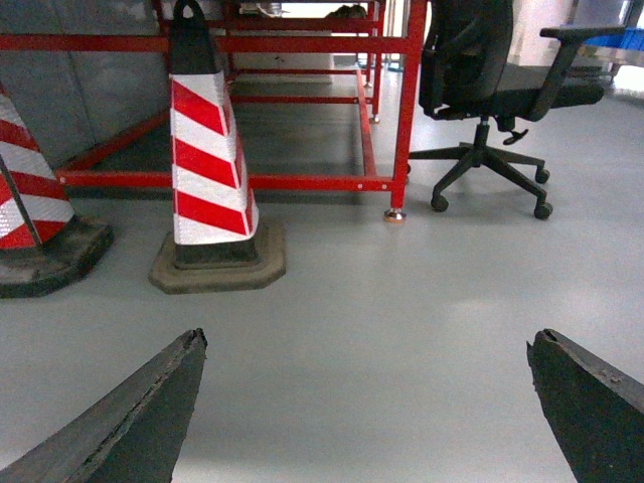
How far does the spot at (197, 290) lie from the point of view of this shot?
[A] 205.6 cm [B] 106.2 cm
-> B
What depth would a depth sensor at the camera report for the spot at (442, 88)?
[A] 138.2 cm [B] 297.9 cm [C] 64.1 cm
-> A
what is distance of the spot at (181, 401) to the camera
[A] 19.2 cm [B] 9.0 cm
-> B
Estimate the camera's range to the spot at (67, 429).
[A] 7.0 cm [B] 14.2 cm
-> A
Quick one: depth of the spot at (96, 415)?
[A] 16.6 cm [B] 11.0 cm [C] 25.0 cm [D] 7.3 cm
-> D
